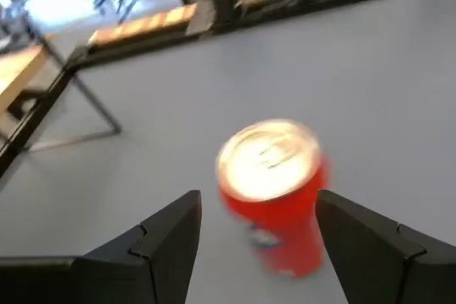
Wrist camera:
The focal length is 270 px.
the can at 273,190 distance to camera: 14 centimetres
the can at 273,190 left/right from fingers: 1 centimetre to the right
